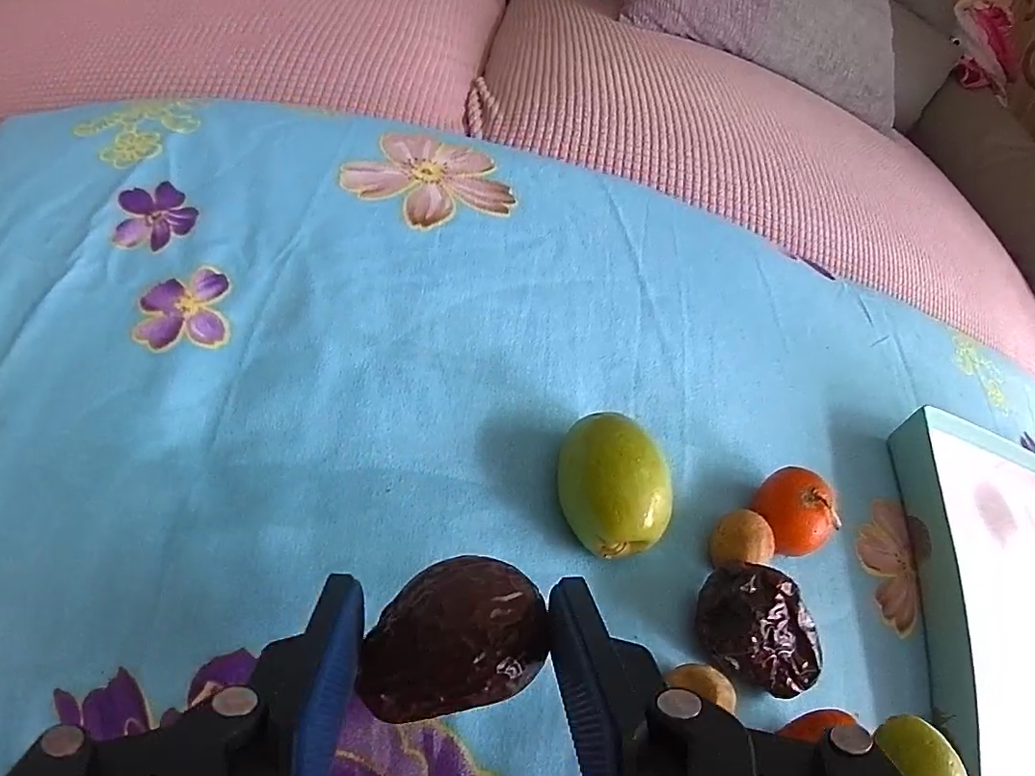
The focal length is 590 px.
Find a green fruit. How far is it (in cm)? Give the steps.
Position in the image: (612, 471)
Opposite edges: (605, 413), (623, 555)
Size in the image = √((623 − 605)² + (555 − 413)²) = 143 px
True size ≈ 4.8 cm
Depth = focal length × true size ÷ size in the image = 590 × 4.8 ÷ 143 = 19.8 cm
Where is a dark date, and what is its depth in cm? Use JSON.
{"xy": [756, 628], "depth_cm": 16.2}
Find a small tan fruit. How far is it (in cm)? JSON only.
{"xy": [746, 541], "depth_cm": 19.1}
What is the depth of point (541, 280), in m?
0.257
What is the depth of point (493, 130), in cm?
38.6
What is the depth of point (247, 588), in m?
0.166
